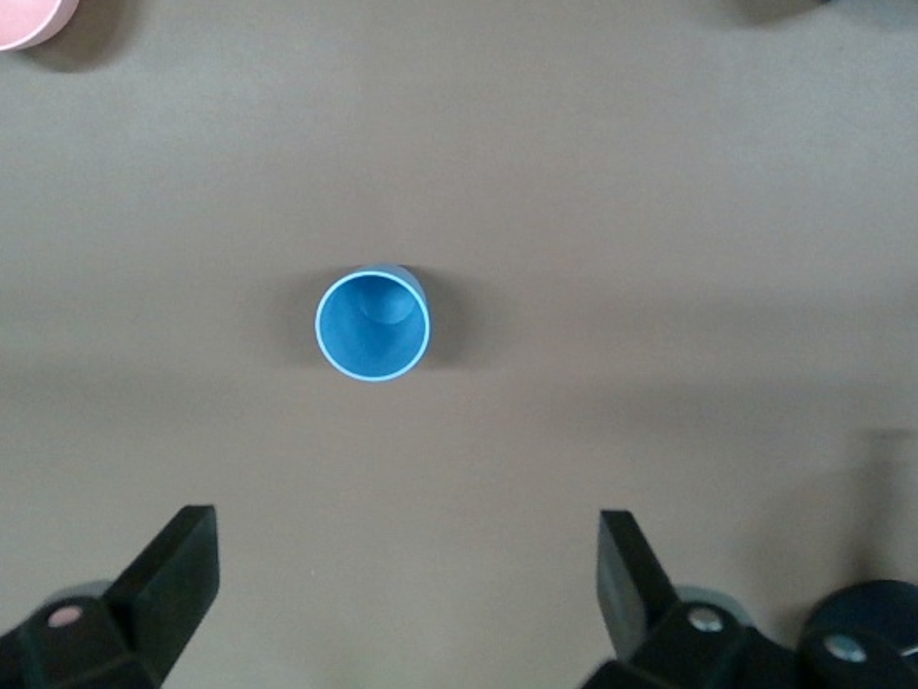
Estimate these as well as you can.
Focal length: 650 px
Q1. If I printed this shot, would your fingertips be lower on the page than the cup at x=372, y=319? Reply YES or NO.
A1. YES.

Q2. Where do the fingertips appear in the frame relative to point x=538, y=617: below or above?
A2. Above.

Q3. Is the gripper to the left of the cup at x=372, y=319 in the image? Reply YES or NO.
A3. NO.

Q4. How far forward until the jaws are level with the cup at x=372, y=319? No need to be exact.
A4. Approximately 38 cm.

